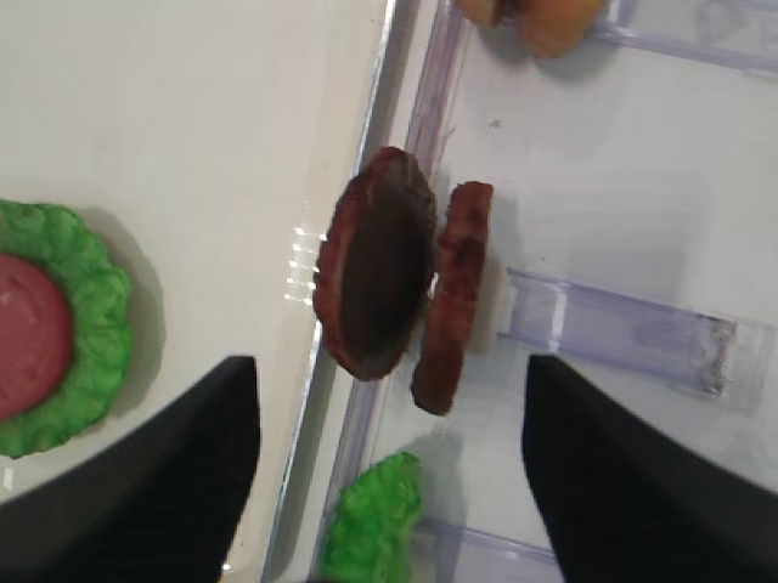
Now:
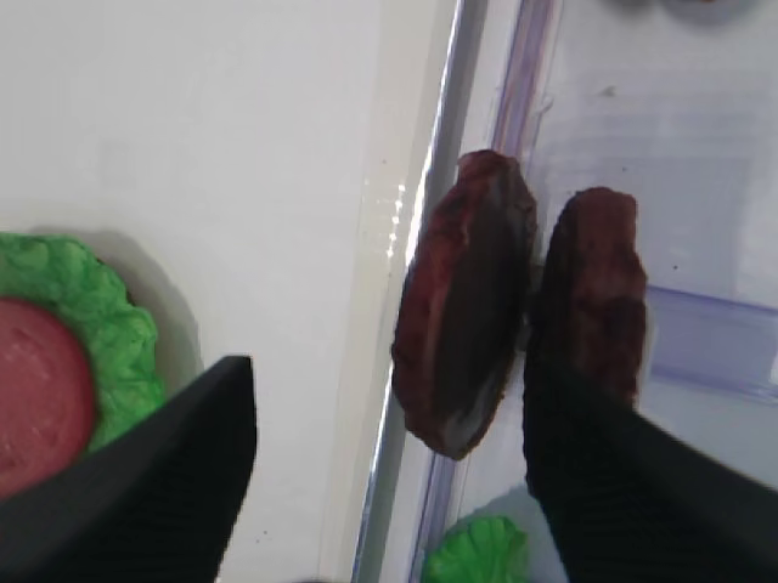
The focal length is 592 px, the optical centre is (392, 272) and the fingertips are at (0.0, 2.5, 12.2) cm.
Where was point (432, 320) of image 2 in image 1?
[341, 249]
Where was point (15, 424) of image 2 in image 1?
[2, 360]
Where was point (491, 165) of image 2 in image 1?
[392, 154]
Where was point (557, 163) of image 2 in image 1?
[457, 174]
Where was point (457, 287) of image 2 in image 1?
[362, 231]
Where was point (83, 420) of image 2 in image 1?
[60, 360]
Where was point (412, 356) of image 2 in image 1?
[326, 277]
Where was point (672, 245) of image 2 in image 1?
[542, 243]
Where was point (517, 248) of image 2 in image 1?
[419, 228]
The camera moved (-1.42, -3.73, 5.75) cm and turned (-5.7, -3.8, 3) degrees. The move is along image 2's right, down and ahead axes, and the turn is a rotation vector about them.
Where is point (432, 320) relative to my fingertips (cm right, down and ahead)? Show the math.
In image 1: (341, 249)
Lens distortion: small
Without the rotation = (341, 249) rotated by (5.7, 3.8, -3) degrees = (377, 191)
Disparity in y = 191 − 320 = -129 px
Pixels from centre = 191 − 272 = -81 px
Depth = (focal length × move down − pixels from centre × move ahead) ÷ disparity = (592 × (-3.73) − (-81) × 5.75) ÷ (-129) = (-2208.16 − (-465.75)) ÷ (-129) = -1742.41 ÷ (-129) = 13.5 cm
Right of the camera = (x − centre x) × depth ÷ focal length = (432 − 392) × 13.5 ÷ 592 = 0.9 cm
Down from the camera = (y − centre y) × depth ÷ focal length = (320 − 272) × 13.5 ÷ 592 = 1.1 cm
Offset = (right, down, depth) − fingertips = (0.9, 1.1, 13.5) − (0.0, 2.5, 12.2) = (0.9, -1.4, 1.3) cm
If I closed now, would that point be between the fingertips? no
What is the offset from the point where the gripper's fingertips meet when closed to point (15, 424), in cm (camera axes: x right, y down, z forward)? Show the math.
In image 1: (2, 360)
Lens distortion: small
Without the rotation = (2, 360) rotated by (5.7, 3.8, -3) degrees = (63, 316)
Disparity in y = 316 − 424 = -108 px
Pixels from centre = 316 − 272 = 44 px
Depth = (focal length × move down − pixels from centre × move ahead) ÷ disparity = (592 × (-3.73) − 44 × 5.75) ÷ (-108) = (-2208.16 − 253) ÷ (-108) = -2461.16 ÷ (-108) = 22.8 cm
Right of the camera = (x − centre x) × depth ÷ focal length = (15 − 392) × 22.8 ÷ 592 = -14.5 cm
Down from the camera = (y − centre y) × depth ÷ focal length = (424 − 272) × 22.8 ÷ 592 = 5.9 cm
Offset = (right, down, depth) − fingertips = (-14.5, 5.9, 22.8) − (0.0, 2.5, 12.2) = (-14.5, 3.4, 10.6) cm
If I closed now, would that point be between the fingertips? no
